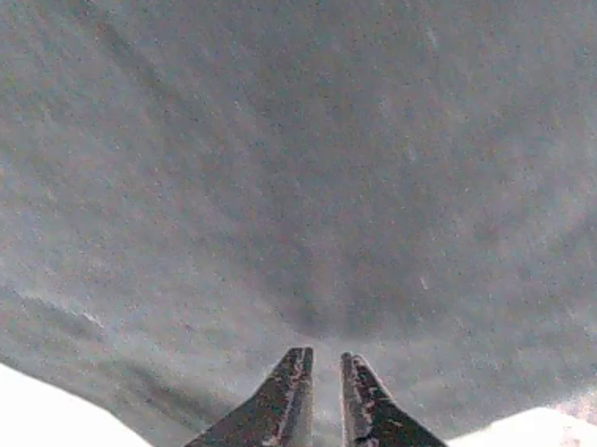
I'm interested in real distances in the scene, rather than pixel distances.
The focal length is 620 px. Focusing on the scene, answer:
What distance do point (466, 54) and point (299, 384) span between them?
67 millimetres

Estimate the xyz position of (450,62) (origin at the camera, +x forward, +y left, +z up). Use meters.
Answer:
(0.096, -0.023, 0.024)

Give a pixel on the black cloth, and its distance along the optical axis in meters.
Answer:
[348, 139], 0.112 meters

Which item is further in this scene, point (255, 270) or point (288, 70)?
point (255, 270)

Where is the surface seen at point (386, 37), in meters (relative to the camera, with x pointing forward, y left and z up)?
(0.096, -0.013, 0.028)

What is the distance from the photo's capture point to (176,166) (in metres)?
0.13

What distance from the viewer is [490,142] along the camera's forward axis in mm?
104

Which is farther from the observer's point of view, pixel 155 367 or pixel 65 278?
pixel 155 367

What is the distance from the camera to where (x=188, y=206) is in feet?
0.45

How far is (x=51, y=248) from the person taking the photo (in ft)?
0.53

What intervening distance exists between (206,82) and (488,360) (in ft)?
0.32

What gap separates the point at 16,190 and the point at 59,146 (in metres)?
0.02

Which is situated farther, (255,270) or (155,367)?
(155,367)

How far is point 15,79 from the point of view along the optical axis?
0.12m

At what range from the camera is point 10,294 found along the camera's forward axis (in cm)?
18.3

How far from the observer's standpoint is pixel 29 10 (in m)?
0.11

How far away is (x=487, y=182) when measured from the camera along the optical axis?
0.11 meters

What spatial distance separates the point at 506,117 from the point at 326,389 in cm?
11.1
